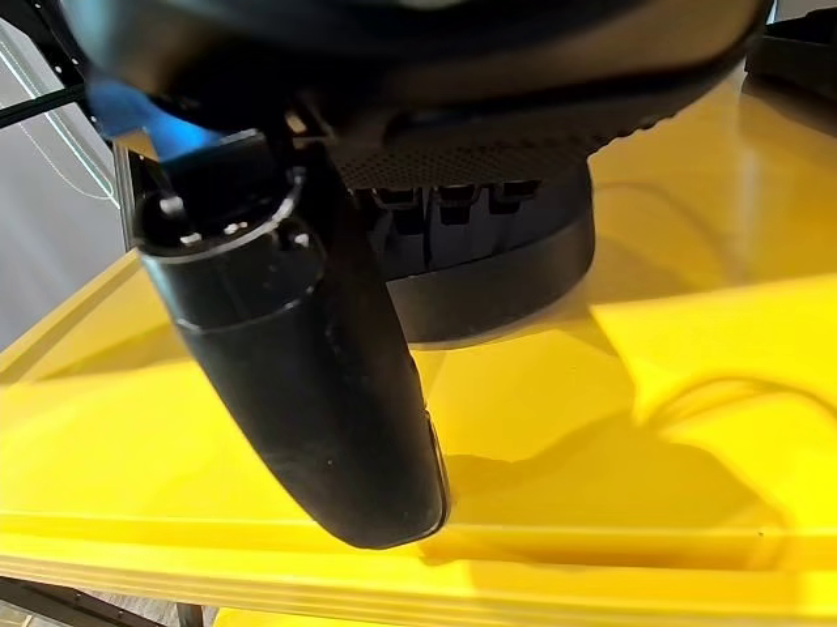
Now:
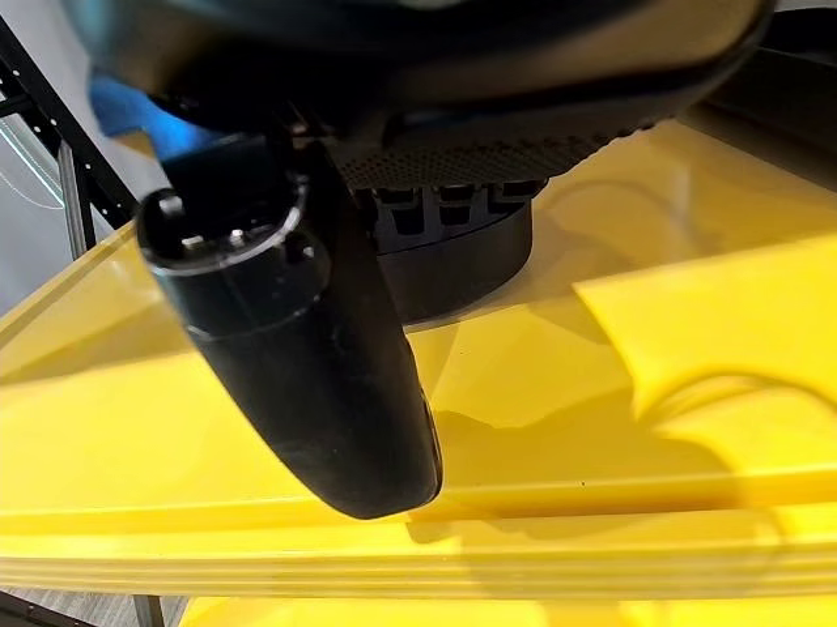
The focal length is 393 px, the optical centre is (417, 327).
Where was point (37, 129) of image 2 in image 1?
[92, 120]
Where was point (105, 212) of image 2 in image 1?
hidden
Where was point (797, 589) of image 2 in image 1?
out of view
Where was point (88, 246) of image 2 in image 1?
hidden
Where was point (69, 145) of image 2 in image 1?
hidden
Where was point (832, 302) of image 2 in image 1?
out of view
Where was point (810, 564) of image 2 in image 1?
out of view
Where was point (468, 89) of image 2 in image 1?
on the gripper
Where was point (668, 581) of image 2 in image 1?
out of view
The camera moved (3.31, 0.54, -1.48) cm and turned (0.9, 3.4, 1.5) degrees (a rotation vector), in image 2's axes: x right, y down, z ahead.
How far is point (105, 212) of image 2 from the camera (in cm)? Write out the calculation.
Match in image 1: hidden, so can't triangulate
Estimated depth ≈ 55.4 cm
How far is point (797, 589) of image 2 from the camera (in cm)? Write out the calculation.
Match in image 1: out of view, so can't triangulate
Estimated depth ≈ 8.4 cm
